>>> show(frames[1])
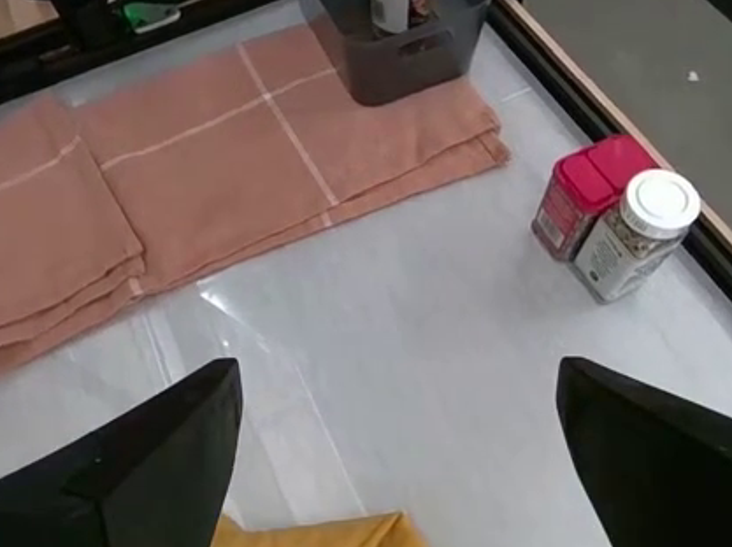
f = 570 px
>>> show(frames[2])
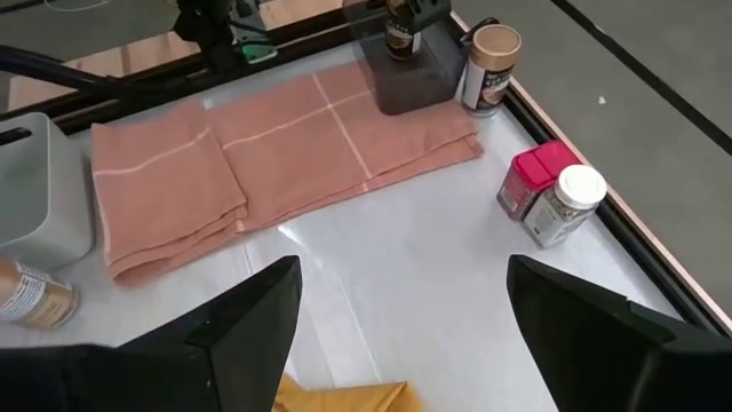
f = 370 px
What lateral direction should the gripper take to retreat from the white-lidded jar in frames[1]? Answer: left
